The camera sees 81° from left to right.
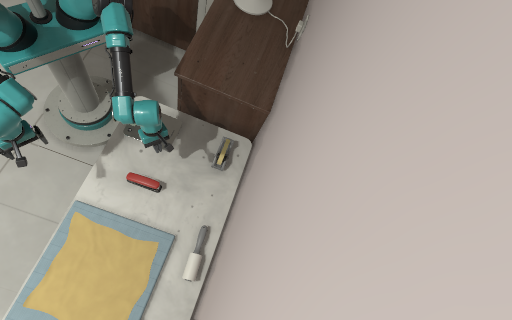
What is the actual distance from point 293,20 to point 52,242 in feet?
4.869

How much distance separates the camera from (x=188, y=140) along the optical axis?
1429mm

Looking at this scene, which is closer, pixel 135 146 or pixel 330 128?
pixel 330 128

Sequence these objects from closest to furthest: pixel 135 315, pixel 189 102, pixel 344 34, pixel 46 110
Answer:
pixel 344 34
pixel 135 315
pixel 189 102
pixel 46 110

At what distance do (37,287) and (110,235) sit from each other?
11.02 inches

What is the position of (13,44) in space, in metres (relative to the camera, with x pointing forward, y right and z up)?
(1.266, -1.014, 0.483)

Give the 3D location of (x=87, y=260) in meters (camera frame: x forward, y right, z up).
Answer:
(1.136, -0.633, -0.377)

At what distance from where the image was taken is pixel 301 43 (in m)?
1.234

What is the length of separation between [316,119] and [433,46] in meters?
0.281

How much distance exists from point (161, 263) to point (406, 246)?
1.164 meters

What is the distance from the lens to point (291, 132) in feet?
2.303

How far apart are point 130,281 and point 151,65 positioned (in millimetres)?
1747

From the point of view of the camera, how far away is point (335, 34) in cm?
64.6

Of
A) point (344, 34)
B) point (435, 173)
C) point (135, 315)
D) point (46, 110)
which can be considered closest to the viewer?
point (435, 173)

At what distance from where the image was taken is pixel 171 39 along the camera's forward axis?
2.417m

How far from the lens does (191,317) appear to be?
128.0 cm

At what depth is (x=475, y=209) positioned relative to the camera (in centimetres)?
15.1

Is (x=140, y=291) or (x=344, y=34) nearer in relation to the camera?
(x=344, y=34)

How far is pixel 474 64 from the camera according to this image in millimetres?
192

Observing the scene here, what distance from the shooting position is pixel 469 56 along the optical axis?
200 mm

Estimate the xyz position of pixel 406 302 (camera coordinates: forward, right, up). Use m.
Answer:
(0.171, 0.085, -0.081)

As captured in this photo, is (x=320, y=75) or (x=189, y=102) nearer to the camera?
(x=320, y=75)

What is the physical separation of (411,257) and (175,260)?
118.4 centimetres
